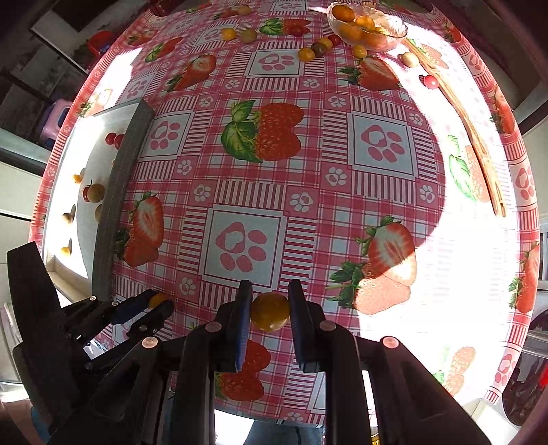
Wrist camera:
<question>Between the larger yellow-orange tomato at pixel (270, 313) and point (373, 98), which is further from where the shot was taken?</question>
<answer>Point (373, 98).</answer>
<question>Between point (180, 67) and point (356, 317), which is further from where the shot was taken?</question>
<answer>Point (180, 67).</answer>
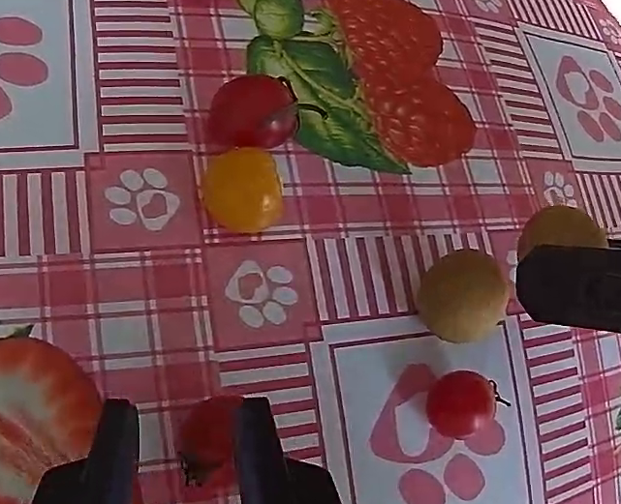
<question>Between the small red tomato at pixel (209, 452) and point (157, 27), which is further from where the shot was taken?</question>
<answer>Point (157, 27).</answer>
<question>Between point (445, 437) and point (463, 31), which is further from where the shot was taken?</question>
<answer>Point (463, 31).</answer>
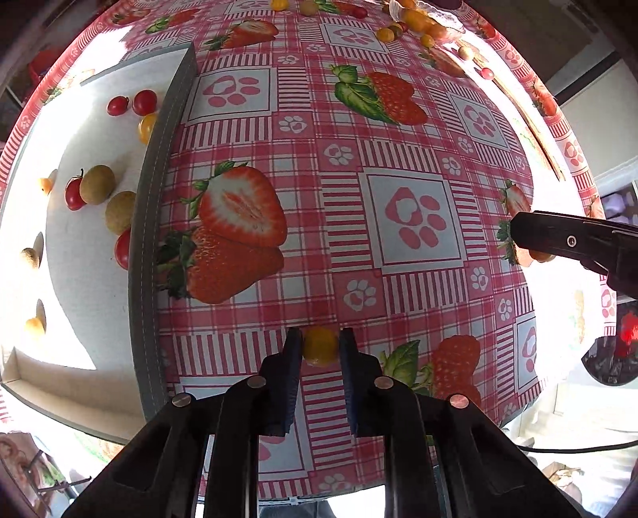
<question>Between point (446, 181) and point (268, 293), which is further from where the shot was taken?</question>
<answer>Point (446, 181).</answer>
